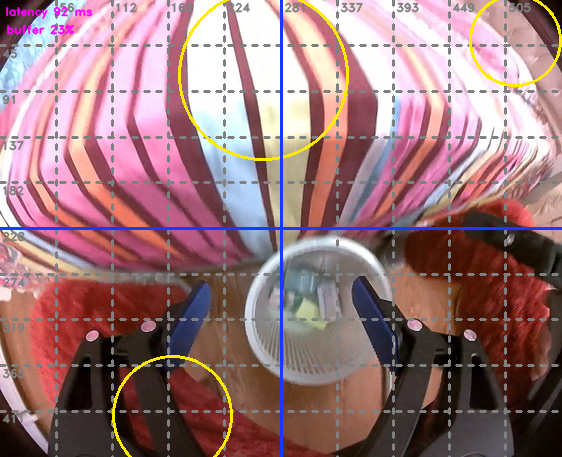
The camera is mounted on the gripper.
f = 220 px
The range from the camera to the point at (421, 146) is 147 millimetres.
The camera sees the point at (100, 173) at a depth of 105 millimetres.
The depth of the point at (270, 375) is 485 millimetres.
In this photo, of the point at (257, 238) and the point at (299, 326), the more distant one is the point at (299, 326).
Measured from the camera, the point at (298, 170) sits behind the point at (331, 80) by 49 millimetres.
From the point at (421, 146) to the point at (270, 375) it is 594 millimetres.
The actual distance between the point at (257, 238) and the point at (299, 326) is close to 344 millimetres.
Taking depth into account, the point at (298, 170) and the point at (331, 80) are 70 millimetres apart.
